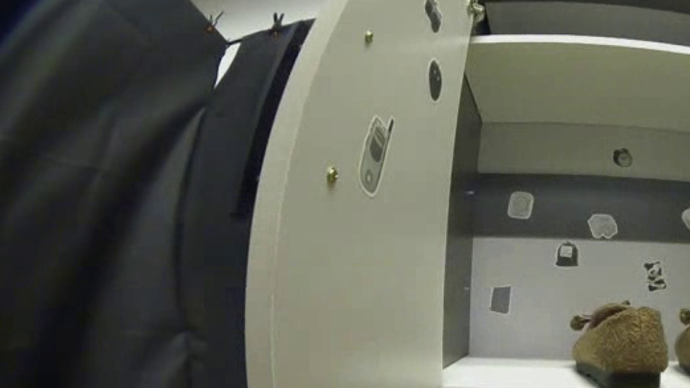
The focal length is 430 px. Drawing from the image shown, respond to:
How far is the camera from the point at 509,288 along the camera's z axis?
0.589 meters

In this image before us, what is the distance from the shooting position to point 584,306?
1.745 feet

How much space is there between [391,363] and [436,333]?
0.119 m

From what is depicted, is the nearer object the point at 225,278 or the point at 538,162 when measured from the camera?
the point at 538,162

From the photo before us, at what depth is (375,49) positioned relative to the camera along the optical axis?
0.262 meters

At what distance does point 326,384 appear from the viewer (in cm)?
19.8

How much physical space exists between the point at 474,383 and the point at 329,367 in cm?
23.5

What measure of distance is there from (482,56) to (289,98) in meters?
0.394

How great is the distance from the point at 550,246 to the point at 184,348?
867 mm

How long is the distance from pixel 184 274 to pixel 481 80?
32.22 inches

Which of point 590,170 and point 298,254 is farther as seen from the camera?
point 590,170

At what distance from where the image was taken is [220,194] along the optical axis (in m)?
1.098

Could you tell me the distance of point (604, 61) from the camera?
0.451 m

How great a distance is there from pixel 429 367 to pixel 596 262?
0.362 metres

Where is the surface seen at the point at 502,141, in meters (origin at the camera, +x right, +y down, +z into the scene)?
(0.243, -0.103, 0.651)

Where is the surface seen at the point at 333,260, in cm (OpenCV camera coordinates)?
(-0.6, 3.8, 22.2)

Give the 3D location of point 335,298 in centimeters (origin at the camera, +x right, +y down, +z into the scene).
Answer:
(-0.6, 6.1, 21.9)

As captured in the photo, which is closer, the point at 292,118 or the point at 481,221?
the point at 292,118

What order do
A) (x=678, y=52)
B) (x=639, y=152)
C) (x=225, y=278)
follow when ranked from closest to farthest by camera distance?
(x=678, y=52) < (x=639, y=152) < (x=225, y=278)

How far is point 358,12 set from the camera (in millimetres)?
234

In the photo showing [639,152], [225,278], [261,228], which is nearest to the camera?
[261,228]

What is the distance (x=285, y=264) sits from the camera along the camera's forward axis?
184 mm

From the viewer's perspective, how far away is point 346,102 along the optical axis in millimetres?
235
